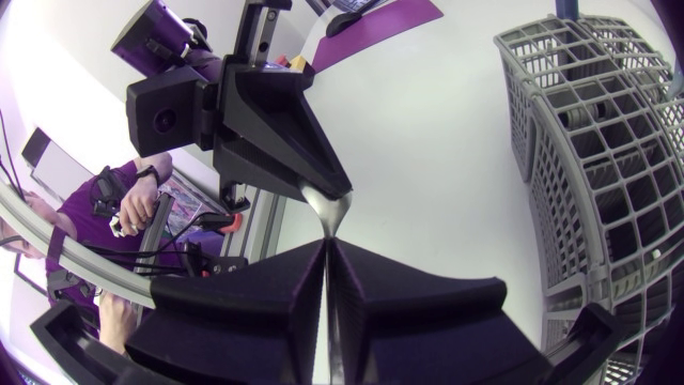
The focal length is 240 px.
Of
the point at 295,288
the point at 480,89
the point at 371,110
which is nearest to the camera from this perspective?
the point at 295,288

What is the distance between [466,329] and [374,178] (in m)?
0.245

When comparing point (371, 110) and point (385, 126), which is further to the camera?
point (371, 110)

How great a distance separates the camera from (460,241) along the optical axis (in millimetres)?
183

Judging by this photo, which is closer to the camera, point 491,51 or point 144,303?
point 144,303

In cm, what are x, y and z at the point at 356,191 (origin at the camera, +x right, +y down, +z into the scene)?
(2.8, 1.4, 28.1)

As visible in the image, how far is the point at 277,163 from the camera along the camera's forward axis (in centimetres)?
12.7

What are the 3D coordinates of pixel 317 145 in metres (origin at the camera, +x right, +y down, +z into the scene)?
(-0.007, -0.017, 0.119)

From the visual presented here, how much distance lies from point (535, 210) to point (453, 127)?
0.449ft

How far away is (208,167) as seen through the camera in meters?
1.256

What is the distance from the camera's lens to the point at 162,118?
11.7 cm

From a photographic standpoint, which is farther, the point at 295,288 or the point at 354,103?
the point at 354,103

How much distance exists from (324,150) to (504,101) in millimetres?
238

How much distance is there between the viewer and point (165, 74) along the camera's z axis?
121 millimetres

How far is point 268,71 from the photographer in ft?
0.419

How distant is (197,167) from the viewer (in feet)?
4.053

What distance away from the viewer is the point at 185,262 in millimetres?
306

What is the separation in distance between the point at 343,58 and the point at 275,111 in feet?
1.416

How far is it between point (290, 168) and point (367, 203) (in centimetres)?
15.3

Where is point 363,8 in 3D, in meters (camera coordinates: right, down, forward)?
(0.098, -0.529, 0.607)

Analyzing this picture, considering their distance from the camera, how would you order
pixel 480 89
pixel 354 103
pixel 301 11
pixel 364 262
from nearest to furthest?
pixel 364 262 → pixel 480 89 → pixel 354 103 → pixel 301 11

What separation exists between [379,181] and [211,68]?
0.667 feet

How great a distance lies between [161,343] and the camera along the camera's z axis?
2.6 centimetres
